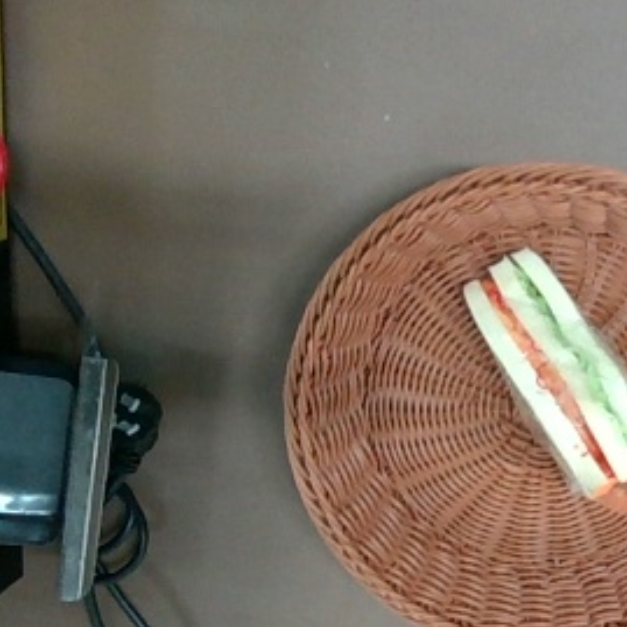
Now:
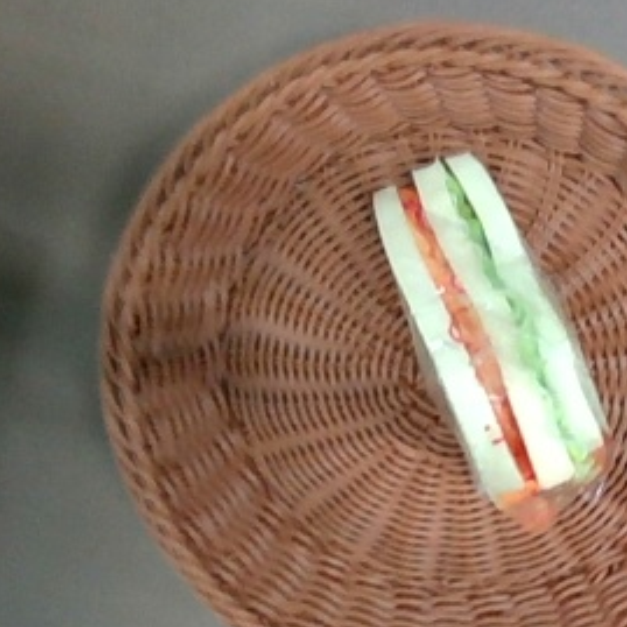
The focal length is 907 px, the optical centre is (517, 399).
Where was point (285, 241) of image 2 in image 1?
[401, 329]
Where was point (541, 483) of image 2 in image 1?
[619, 478]
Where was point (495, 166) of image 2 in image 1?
[546, 251]
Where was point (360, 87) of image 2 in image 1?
[444, 217]
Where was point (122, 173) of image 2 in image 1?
[273, 298]
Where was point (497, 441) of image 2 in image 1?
[584, 454]
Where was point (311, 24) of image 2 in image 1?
[396, 170]
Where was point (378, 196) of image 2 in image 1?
[466, 288]
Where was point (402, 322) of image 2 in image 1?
[496, 375]
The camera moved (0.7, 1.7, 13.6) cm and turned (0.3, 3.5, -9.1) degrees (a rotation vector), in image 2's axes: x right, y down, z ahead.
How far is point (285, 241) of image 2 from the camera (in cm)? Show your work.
In image 1: (401, 329)
Lens distortion: small
With the camera's turn undone = (401, 329) rotated by (-0.3, -3.5, 9.1) degrees = (357, 311)
Shift in x = 357 - 285 = 72 px
Pixels from centre = 357 - 517 = -160 px
Depth = (focal length · move right - pixels from centre · move ahead) / shift = (907 · 0.7 - (-160) · 13.6) / 72 = (634.9 - (-2176)) / 72 = 2810.9 / 72 = 39.0 cm
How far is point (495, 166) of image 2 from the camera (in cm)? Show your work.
In image 1: (546, 251)
Lens distortion: small
With the camera's turn undone = (546, 251) rotated by (-0.3, -3.5, 9.1) degrees = (513, 258)
Shift in y = 258 - 166 = 92 px
Pixels from centre = 258 - 399 = -141 px
Depth = (focal length · move down - pixels from centre · move ahead) / shift = (907 · 1.7 - (-141) · 13.6) / 92 = (1541.9 - (-1917.6)) / 92 = 3459.5 / 92 = 37.6 cm
